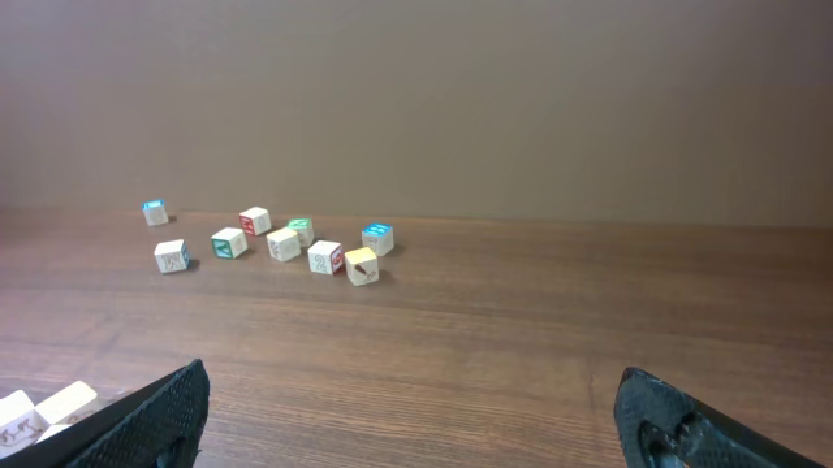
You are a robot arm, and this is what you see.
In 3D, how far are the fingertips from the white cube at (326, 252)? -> 16.2 in
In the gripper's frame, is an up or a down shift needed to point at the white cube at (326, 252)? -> down
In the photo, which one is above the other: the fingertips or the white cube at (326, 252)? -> the white cube at (326, 252)
